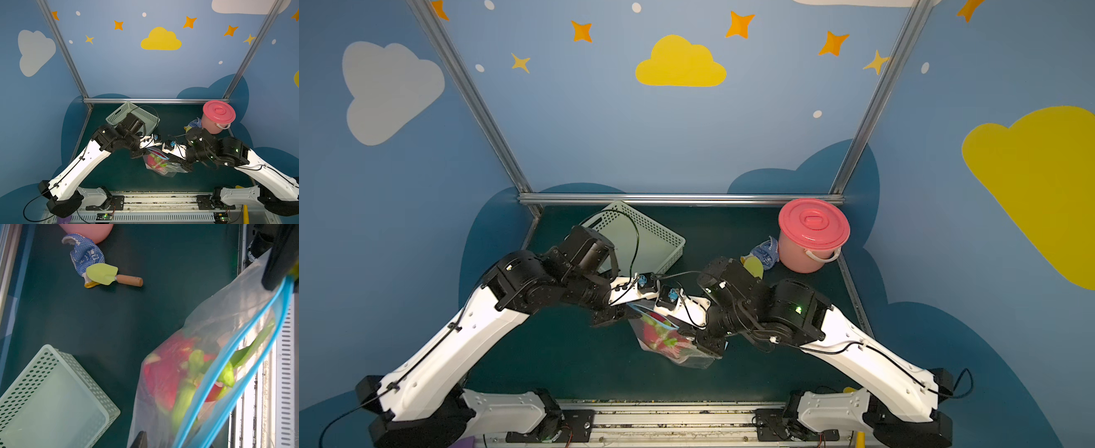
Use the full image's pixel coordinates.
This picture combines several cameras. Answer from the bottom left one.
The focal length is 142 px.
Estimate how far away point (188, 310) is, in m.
0.403
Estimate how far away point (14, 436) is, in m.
0.413
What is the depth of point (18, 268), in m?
0.468
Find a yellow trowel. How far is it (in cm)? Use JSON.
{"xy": [104, 274], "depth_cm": 42.9}
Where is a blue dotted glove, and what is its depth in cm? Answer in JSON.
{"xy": [84, 252], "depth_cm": 43.0}
